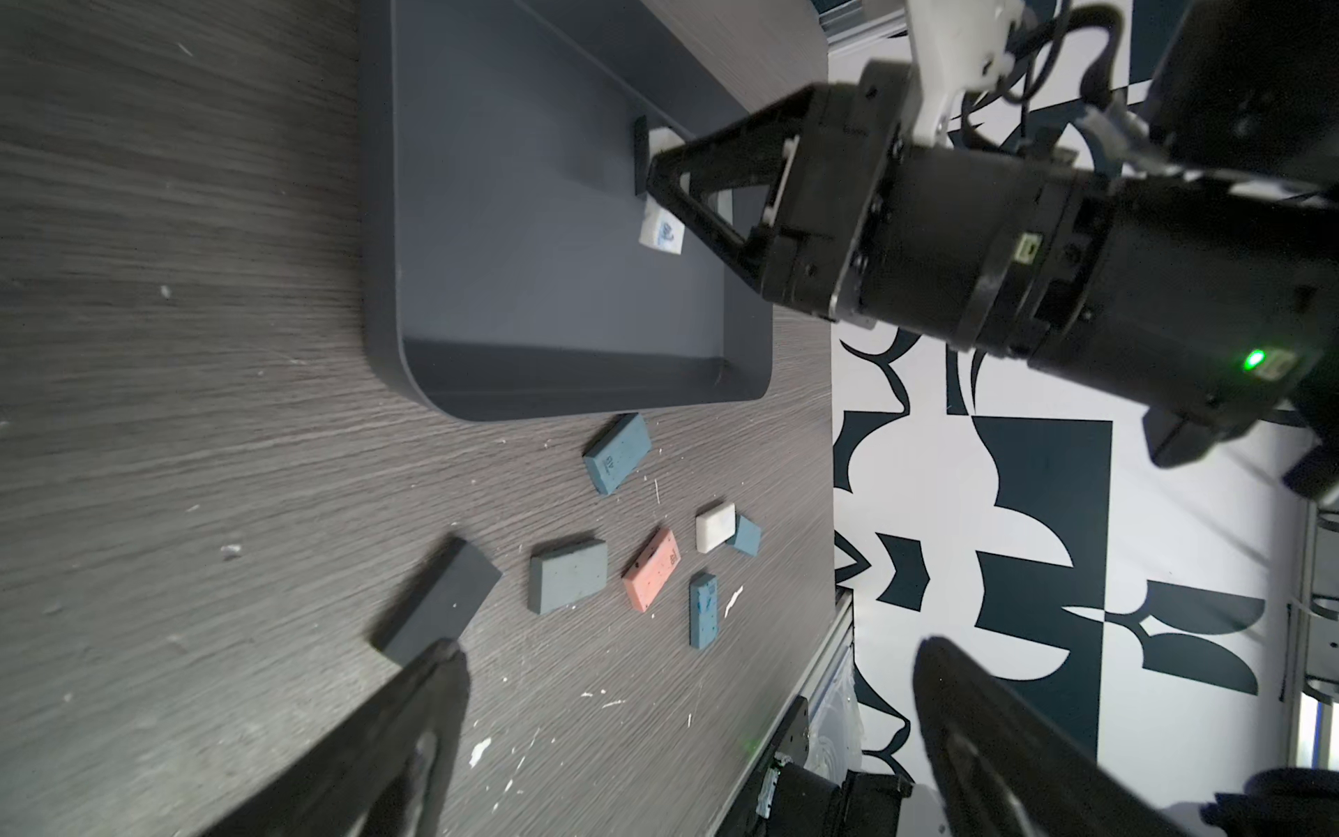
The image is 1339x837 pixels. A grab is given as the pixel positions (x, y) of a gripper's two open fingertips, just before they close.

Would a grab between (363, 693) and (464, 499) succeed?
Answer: No

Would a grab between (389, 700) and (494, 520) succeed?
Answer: Yes

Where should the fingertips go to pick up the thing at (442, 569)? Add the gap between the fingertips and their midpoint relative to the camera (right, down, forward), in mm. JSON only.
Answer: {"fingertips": [[398, 572], [476, 631]], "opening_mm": 47, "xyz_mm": [-99, 77, 191]}

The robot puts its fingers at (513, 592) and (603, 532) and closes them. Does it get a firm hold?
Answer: Yes

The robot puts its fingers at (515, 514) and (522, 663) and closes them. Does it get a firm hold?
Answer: No

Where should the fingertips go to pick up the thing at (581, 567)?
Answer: [[564, 619], [566, 525]]

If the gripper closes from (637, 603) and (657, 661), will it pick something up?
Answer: No

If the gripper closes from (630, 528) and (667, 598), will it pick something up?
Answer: Yes

